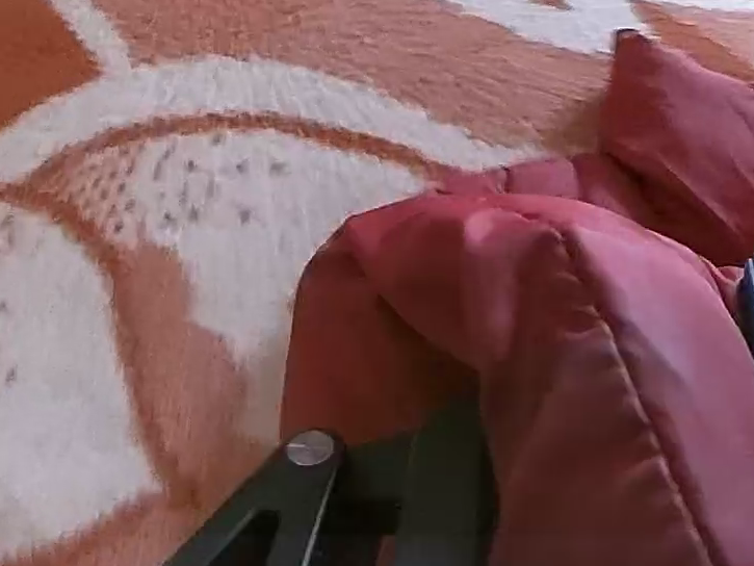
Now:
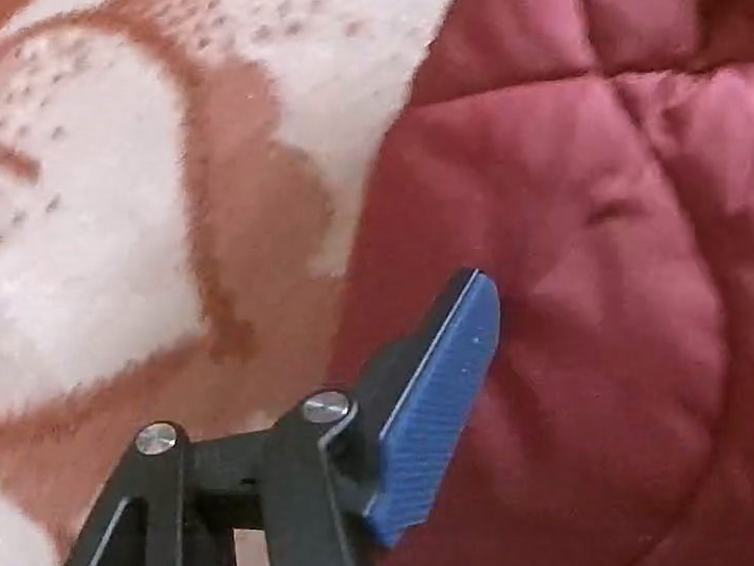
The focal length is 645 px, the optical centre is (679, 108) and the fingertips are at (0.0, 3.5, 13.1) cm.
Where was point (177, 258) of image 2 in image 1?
[125, 424]
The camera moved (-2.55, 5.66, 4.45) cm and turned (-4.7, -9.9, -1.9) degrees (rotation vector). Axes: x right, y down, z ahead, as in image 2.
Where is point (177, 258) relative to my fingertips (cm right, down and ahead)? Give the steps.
Same point in image 1: (125, 424)
Lens distortion: too large to triangulate
Estimated depth ≈ 17.1 cm
Right of the camera ≈ -17.7 cm
Down from the camera ≈ 5.3 cm
From the fingertips = (right, down, depth) − fingertips = (-17.7, 5.3, 17.1) − (0.0, 3.5, 13.1) = (-17.7, 1.8, 4.0) cm
If I closed now, would that point be between the fingertips? no
